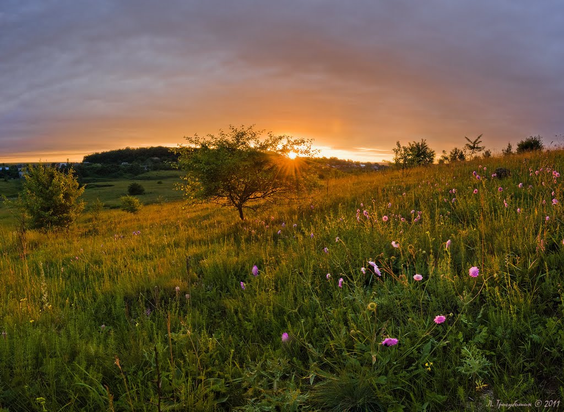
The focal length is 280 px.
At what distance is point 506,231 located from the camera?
137 inches

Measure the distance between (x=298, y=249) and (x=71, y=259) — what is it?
551 cm

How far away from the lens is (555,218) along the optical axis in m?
3.52

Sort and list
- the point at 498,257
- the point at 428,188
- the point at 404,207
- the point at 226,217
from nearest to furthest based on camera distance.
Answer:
the point at 498,257, the point at 404,207, the point at 428,188, the point at 226,217

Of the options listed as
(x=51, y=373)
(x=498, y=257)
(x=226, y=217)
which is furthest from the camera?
(x=226, y=217)

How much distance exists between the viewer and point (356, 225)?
16.0ft

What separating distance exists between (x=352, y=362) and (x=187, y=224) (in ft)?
33.2

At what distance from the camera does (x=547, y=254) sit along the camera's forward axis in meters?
2.96

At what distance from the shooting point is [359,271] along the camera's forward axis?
3471 millimetres

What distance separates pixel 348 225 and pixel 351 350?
9.51 feet

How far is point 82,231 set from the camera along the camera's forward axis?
1422 cm

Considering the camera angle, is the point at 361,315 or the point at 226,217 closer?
the point at 361,315

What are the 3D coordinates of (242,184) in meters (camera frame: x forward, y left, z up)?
(9.42, 1.32, 0.70)

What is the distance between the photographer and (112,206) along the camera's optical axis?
3238cm

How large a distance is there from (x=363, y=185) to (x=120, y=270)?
9.35m

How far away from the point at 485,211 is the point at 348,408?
4.18 m

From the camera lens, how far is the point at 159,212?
2036 centimetres

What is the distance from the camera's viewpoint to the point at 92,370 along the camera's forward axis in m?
2.41

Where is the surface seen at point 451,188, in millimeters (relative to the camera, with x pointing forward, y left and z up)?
(7199, -4286, 439)

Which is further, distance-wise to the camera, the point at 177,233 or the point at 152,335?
the point at 177,233

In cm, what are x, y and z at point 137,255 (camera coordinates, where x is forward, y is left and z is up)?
(655, 331, -113)

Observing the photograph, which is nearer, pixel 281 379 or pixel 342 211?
pixel 281 379

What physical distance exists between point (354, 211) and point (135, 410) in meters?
5.83
